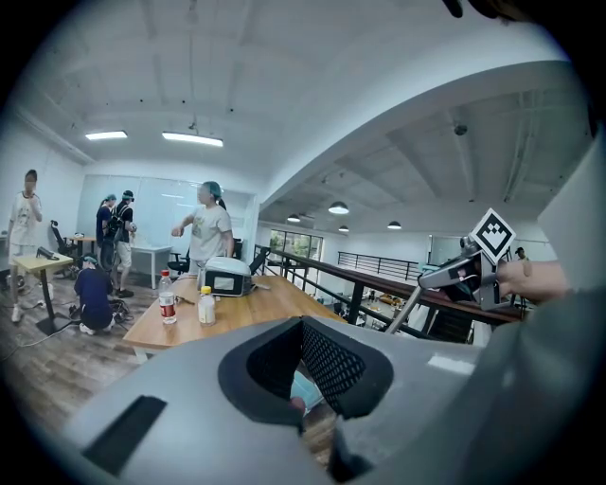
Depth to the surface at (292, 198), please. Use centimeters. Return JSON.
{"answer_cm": 640.6}
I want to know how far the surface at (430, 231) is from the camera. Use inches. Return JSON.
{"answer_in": 175.6}
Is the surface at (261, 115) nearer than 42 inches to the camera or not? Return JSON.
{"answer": false}
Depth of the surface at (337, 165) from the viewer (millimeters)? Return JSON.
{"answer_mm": 3550}
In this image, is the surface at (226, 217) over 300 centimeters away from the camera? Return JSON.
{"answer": false}
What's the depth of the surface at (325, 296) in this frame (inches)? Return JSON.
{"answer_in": 318.5}
